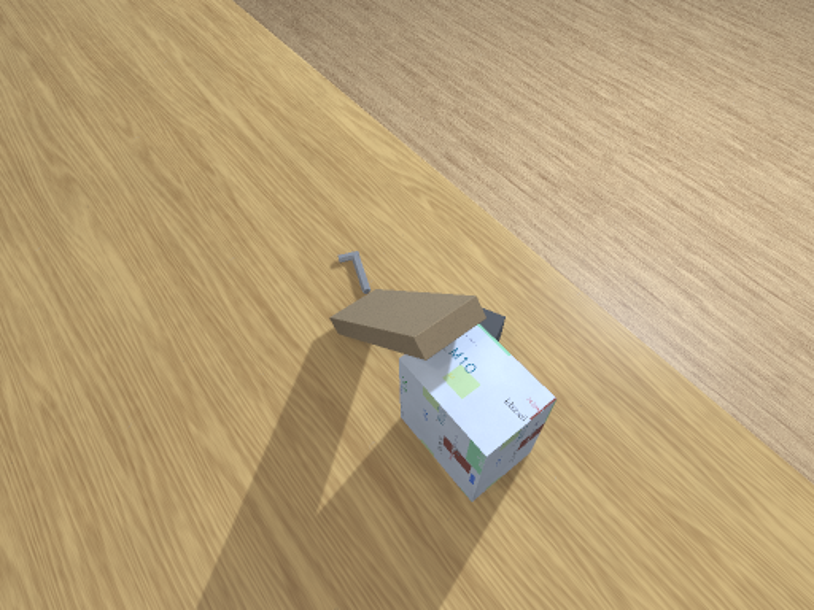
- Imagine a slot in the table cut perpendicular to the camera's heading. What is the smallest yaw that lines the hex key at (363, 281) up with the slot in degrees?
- 73 deg
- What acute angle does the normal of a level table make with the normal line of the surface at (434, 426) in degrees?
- 90 deg
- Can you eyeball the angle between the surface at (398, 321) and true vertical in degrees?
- 46 deg
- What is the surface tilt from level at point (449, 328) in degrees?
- 45 deg
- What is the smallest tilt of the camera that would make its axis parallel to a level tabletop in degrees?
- 55 deg
